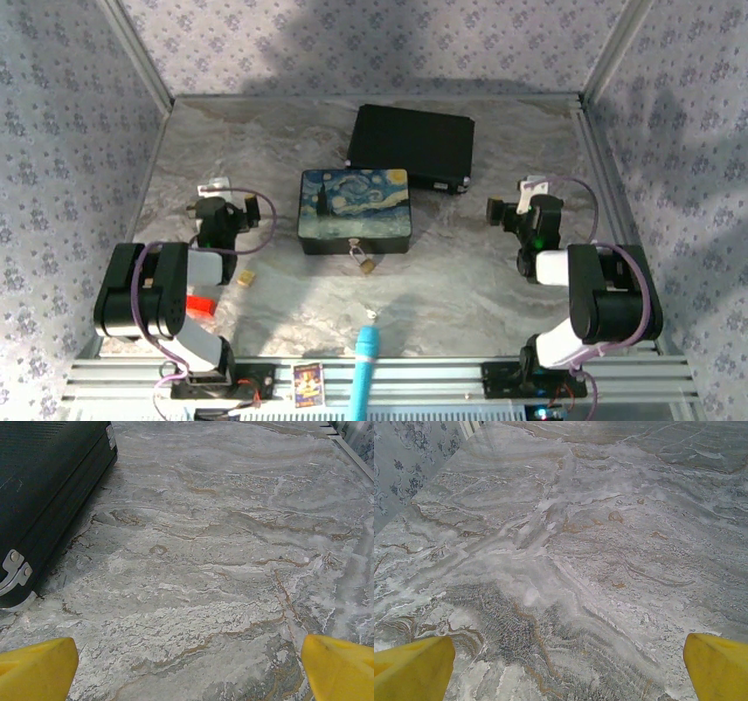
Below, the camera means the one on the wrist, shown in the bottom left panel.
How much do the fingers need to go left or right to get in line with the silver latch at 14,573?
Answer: Left 10.4cm.
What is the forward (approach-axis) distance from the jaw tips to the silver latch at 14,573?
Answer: 5.0cm.
